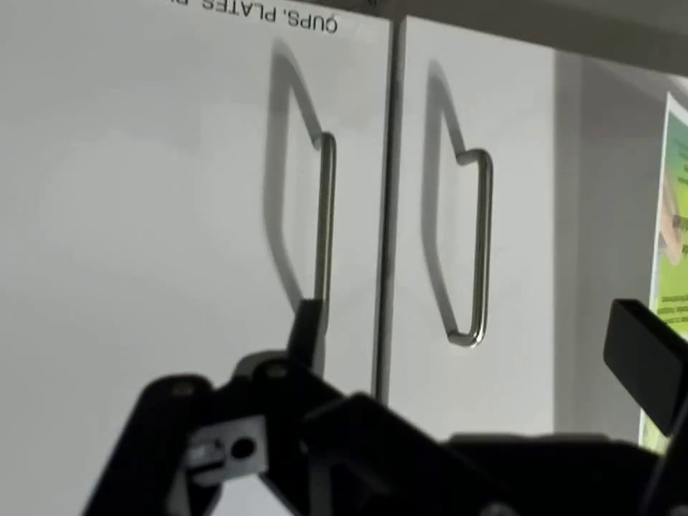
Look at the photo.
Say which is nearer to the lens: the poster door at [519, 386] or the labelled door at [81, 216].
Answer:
labelled door
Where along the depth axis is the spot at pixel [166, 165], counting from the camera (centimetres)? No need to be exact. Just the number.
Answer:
27
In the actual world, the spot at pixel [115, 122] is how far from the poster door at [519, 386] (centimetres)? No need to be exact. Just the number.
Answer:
27
